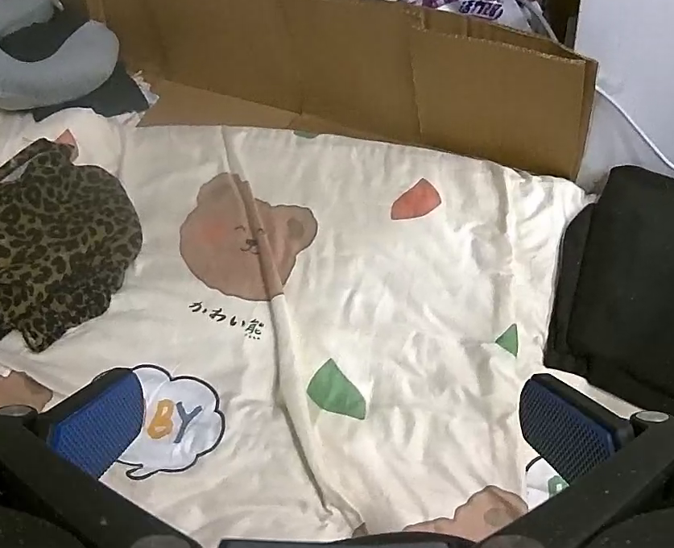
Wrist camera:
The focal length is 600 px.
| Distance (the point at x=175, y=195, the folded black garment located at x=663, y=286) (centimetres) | 64.3 |
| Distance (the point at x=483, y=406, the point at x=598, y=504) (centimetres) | 53.2 |
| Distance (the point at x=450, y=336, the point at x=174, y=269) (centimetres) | 35.1 |
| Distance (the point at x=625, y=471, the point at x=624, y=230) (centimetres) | 64.7 |
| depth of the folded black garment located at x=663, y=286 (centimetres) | 59.5 |
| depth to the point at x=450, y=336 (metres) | 0.635 |
